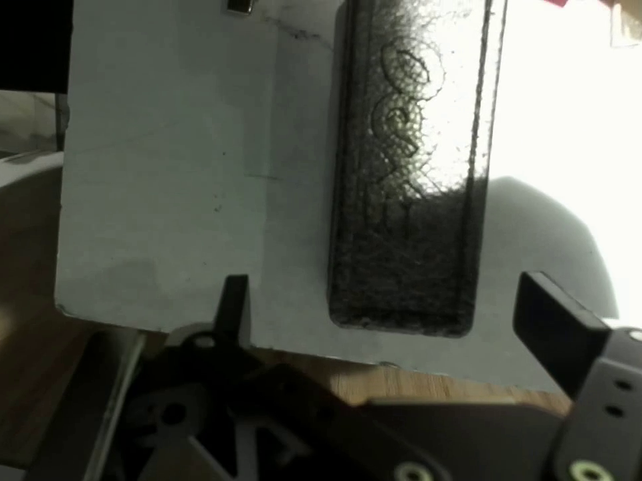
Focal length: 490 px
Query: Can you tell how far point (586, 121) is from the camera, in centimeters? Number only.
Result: 19.0
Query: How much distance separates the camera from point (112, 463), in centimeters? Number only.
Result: 8.0
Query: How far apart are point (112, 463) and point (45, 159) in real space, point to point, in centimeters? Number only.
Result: 116.2
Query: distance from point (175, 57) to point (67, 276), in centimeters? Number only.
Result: 10.2
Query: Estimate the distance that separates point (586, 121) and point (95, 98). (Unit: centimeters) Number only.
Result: 19.4
